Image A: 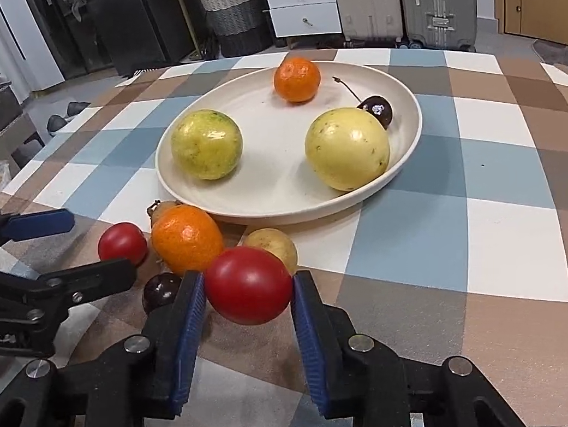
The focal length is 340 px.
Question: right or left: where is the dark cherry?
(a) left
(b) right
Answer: (a) left

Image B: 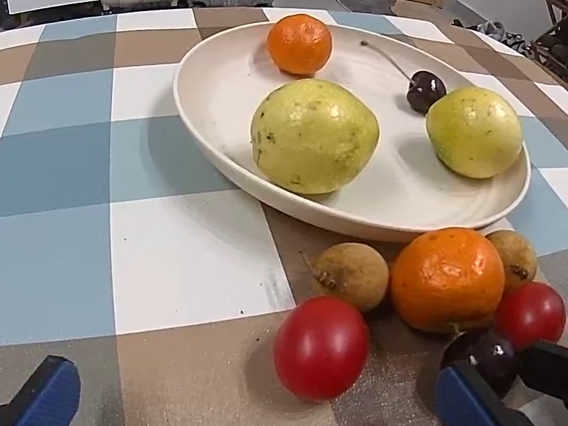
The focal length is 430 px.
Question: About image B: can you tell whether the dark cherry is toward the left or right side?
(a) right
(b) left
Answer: (a) right

